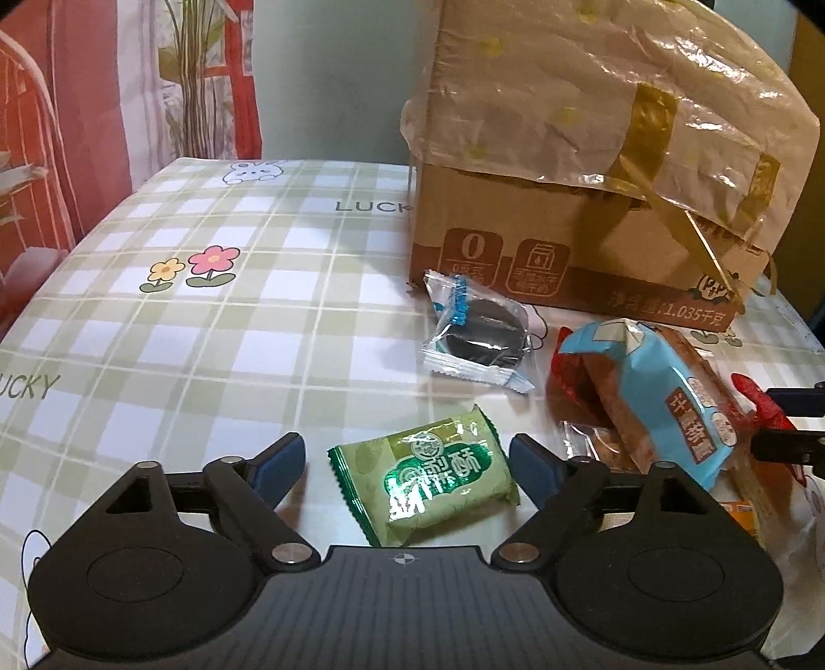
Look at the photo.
Going from the blue-wrapped bread located at 665,402 to the bag-covered carton located at 593,170, what are the camera-frame left/right, up/down and forward/back distances?

1.1 cm left, 12.0 cm up and 3.7 cm forward

Getting the dark cookie packet located at 480,330 to the blue-wrapped bread located at 665,402 means moving it which way on screen, right or left?

Right

To reach the bag-covered carton located at 593,170, does the green packet located at 431,490 need to go left or right, judging by the image?

Right

In the image, should the green packet located at 431,490 move up or down to reach the bag-covered carton located at 593,170?

Up

With respect to the image's vertical axis, is the bag-covered carton located at 593,170 displaced down or up from the dark cookie packet located at 480,330?

Up

